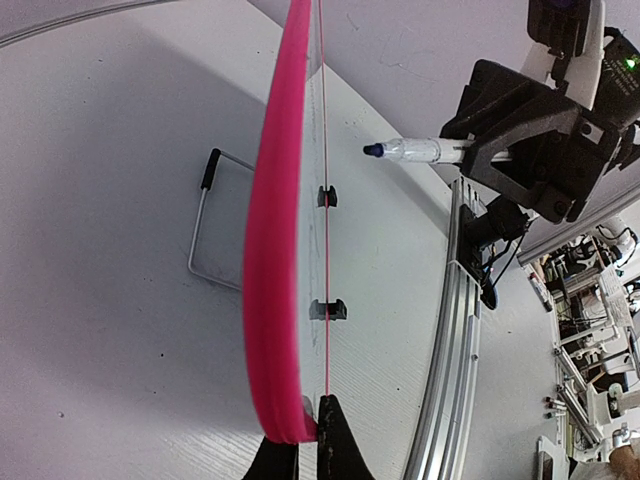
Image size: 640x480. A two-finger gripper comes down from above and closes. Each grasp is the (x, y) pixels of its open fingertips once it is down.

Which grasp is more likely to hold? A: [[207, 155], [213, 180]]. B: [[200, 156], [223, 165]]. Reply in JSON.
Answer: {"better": "B", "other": "too_narrow"}

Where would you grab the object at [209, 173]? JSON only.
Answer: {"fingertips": [[196, 165], [222, 175]]}

